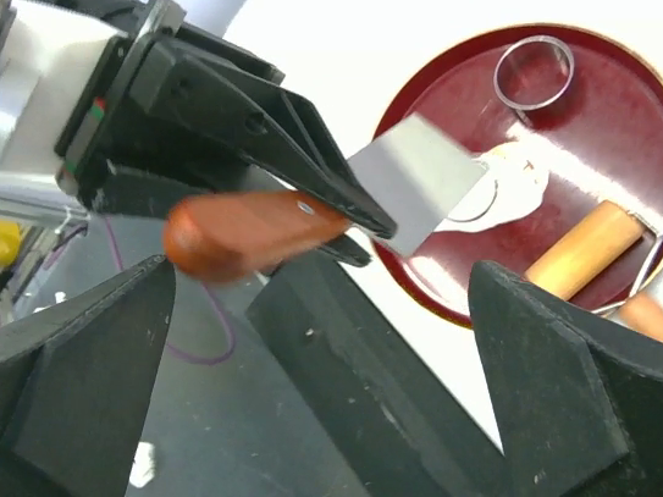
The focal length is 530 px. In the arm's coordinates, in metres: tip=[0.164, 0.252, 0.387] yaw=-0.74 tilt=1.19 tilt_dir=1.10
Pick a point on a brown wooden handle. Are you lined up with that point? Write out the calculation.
Brown wooden handle: pixel (232, 233)
Spot straight below the gripper: (568, 310)
Offset right in the image ≈ -0.015 m
Offset up in the image ≈ 0.008 m
Image right, in the arm's axes = (cos(yaw), sin(yaw)) = (cos(-0.74), sin(-0.74)) = (0.738, -0.674)
Image up, in the arm's axes = (-sin(yaw), cos(yaw)) = (0.674, 0.738)
Move = offset right × image right + offset up × image up = -0.015 × (0.738, -0.674) + 0.008 × (0.674, 0.738) = (-0.006, 0.016) m
Goal = tip + move = (0.164, 0.252) + (-0.006, 0.016) = (0.158, 0.268) m
Length of the move = √((-0.006)² + 0.016²) = 0.017 m
Lined up (within 0.02 m)? 0.017 < 0.02, so yes
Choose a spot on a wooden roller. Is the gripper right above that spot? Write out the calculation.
Wooden roller: pixel (606, 233)
Spot straight below the gripper: (568, 310)
Offset right in the image ≈ 0.041 m
Offset up in the image ≈ 0.058 m
Image right, in the arm's axes = (cos(yaw), sin(yaw)) = (cos(-0.74), sin(-0.74)) = (0.738, -0.674)
Image up, in the arm's axes = (-sin(yaw), cos(yaw)) = (0.674, 0.738)
Move = offset right × image right + offset up × image up = 0.041 × (0.738, -0.674) + 0.058 × (0.674, 0.738) = (0.069, 0.015) m
Goal = tip + move = (0.164, 0.252) + (0.069, 0.015) = (0.233, 0.267) m
Length of the move = √(0.069² + 0.015²) = 0.071 m
Lined up (within 0.02 m)? 0.071 ≥ 0.02, so no
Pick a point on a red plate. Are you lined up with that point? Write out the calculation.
Red plate: pixel (617, 131)
Spot straight below the gripper: (568, 310)
Offset right in the image ≈ 0.057 m
Offset up in the image ≈ 0.155 m
Image right, in the arm's axes = (cos(yaw), sin(yaw)) = (cos(-0.74), sin(-0.74)) = (0.738, -0.674)
Image up, in the arm's axes = (-sin(yaw), cos(yaw)) = (0.674, 0.738)
Move = offset right × image right + offset up × image up = 0.057 × (0.738, -0.674) + 0.155 × (0.674, 0.738) = (0.147, 0.076) m
Goal = tip + move = (0.164, 0.252) + (0.147, 0.076) = (0.311, 0.328) m
Length of the move = √(0.147² + 0.076²) = 0.165 m
Lined up (within 0.02 m)? 0.165 ≥ 0.02, so no
